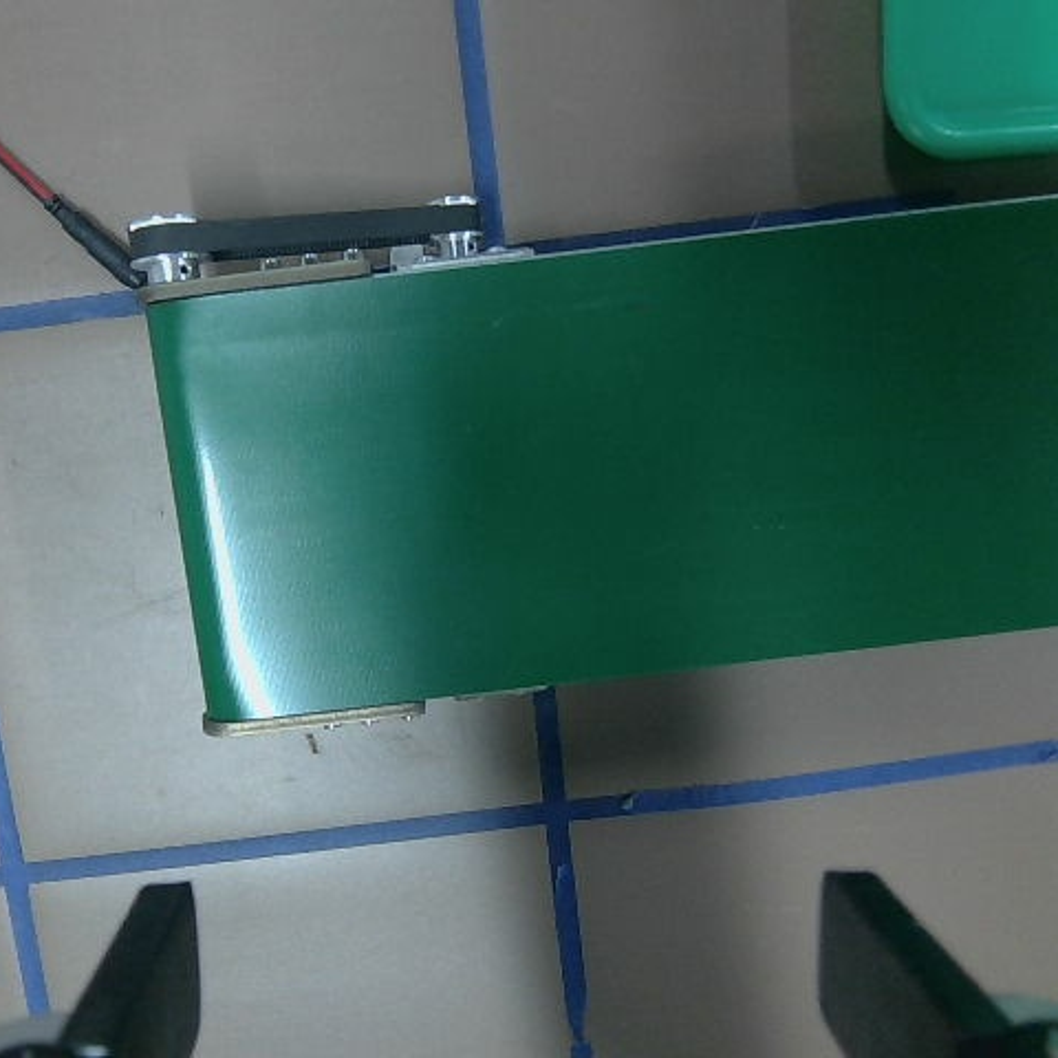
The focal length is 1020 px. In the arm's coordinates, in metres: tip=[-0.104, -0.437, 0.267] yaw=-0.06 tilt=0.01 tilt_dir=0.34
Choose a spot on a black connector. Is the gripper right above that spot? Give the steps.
Black connector: pixel (102, 247)
Spot straight below the gripper: (453, 634)
Gap right in the picture ≈ -0.135 m
Gap up in the picture ≈ 0.146 m
Picture right, in the arm's axes = (cos(yaw), sin(yaw)) = (cos(-0.06), sin(-0.06)) = (0.998, -0.060)
Picture up, in the arm's axes = (-sin(yaw), cos(yaw)) = (0.060, 0.998)
Move = gap right · picture right + gap up · picture up = -0.135 · (0.998, -0.060) + 0.146 · (0.060, 0.998) = (-0.126, 0.154) m
Goal = tip + move = (-0.104, -0.437) + (-0.126, 0.154) = (-0.230, -0.283) m
Distance to move = √((-0.126)² + 0.154²) = 0.199 m
Lined up (within 0.02 m)? 0.199 ≥ 0.02, so no
